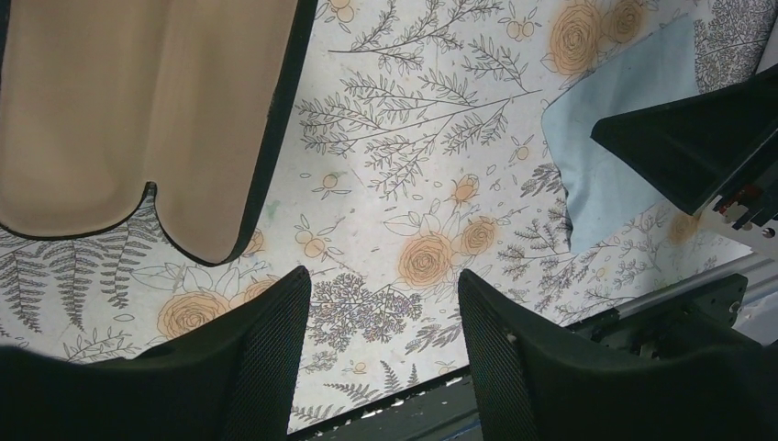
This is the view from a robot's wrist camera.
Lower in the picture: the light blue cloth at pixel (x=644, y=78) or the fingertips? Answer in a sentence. The fingertips are lower in the picture.
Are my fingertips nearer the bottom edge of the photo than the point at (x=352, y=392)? No.
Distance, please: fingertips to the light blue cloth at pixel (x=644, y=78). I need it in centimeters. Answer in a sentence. Right now, the light blue cloth is 25.7 centimetres from the gripper tips.
